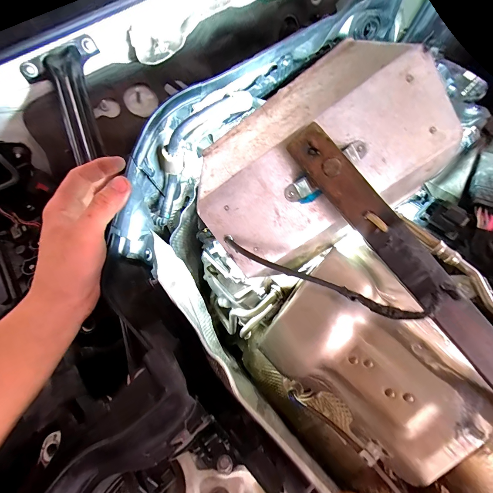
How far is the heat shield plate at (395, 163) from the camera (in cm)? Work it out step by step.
Endpoints: (215, 237), (435, 65)
Real size ~ 27.4 cm
Size in the image = sqrt((435 - 215)**2 + (237 - 65)**2) = 279 px
Focal length ~ 270 px
Distance from the camera = focal length * real size / size in the image = 270 * 27.4 / 279 = 26.5 cm
